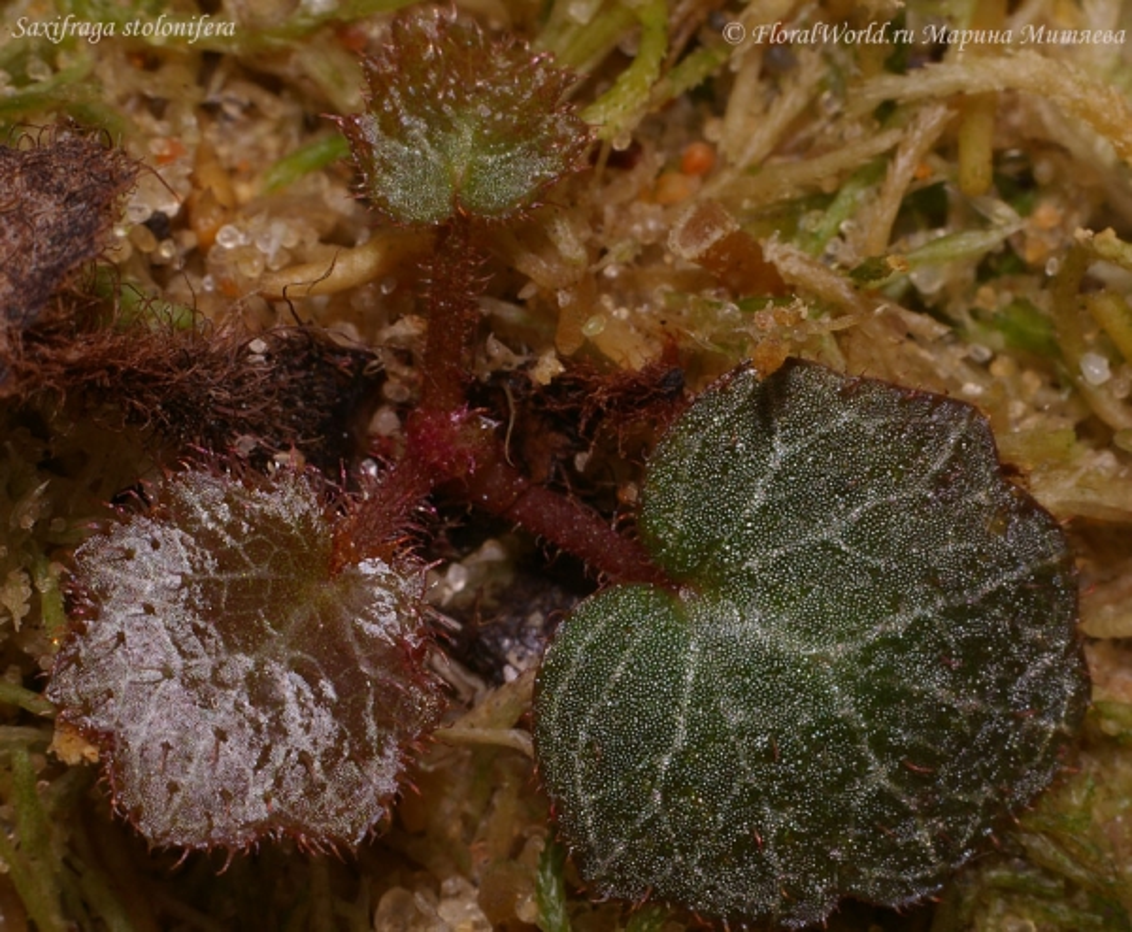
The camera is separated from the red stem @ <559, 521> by 0.05m.
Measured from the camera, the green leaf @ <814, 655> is 0.04m away.
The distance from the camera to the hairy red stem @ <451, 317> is 0.05m.
